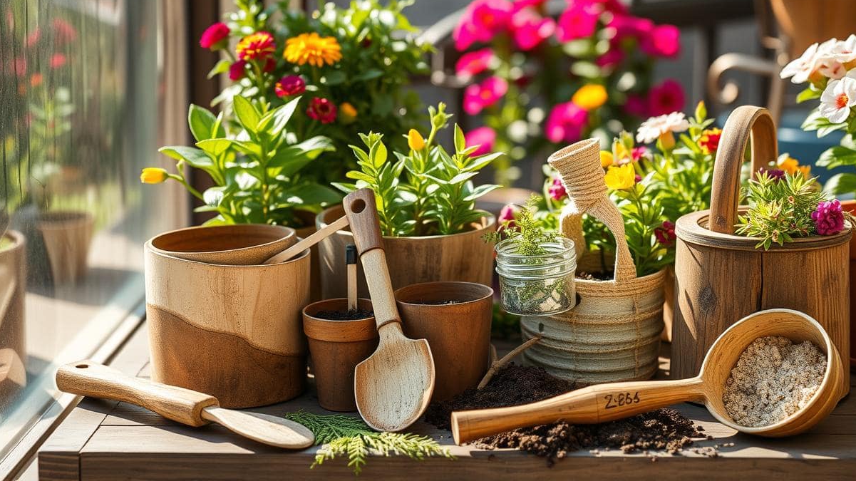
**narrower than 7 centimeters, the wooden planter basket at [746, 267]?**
no

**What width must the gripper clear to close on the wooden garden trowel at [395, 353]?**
around 6 centimeters

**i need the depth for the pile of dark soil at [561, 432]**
around 122 centimeters

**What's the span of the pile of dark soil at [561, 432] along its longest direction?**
around 24 centimeters

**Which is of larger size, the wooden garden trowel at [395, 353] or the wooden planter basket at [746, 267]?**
the wooden planter basket

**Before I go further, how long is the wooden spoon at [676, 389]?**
around 33 centimeters

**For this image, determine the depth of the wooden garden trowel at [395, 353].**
around 127 centimeters

